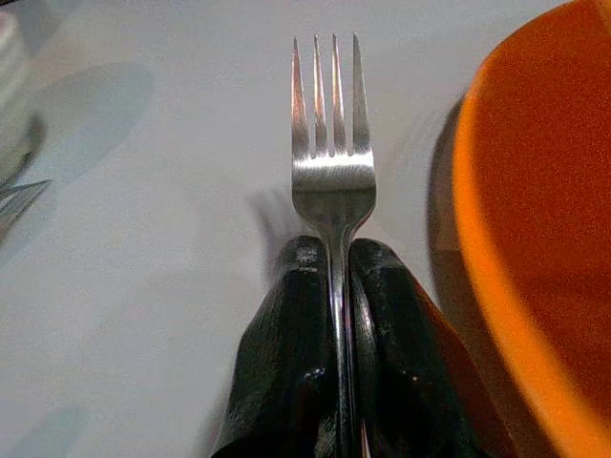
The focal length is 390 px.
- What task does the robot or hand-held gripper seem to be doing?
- Picking up or placing a fork
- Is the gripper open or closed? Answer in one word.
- Closed
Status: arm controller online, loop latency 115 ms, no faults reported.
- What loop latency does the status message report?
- 115 ms
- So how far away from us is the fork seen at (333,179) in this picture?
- approx. 11.8 cm
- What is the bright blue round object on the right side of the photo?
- The round object on the right is orange, not blue.
